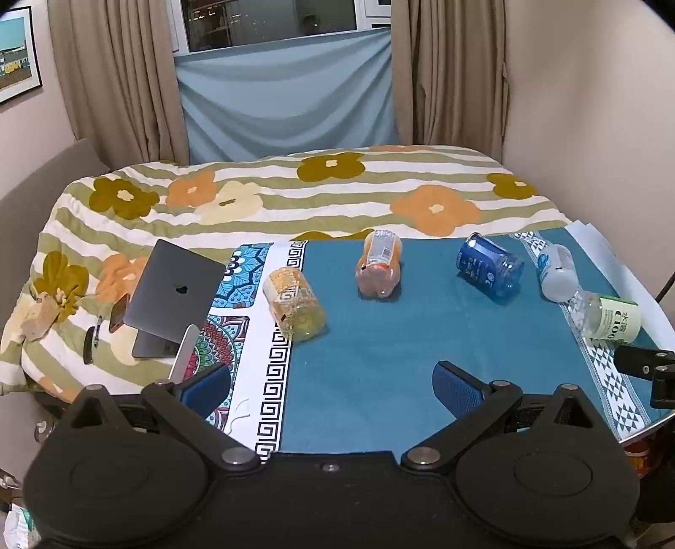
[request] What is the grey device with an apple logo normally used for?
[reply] Computing, such as work or browsing
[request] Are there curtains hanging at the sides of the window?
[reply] Yes, there are.
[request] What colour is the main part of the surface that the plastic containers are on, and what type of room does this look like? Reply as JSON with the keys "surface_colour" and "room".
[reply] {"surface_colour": "teal blue", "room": "bedroom"}
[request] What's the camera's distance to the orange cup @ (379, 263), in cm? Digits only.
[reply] 37.1
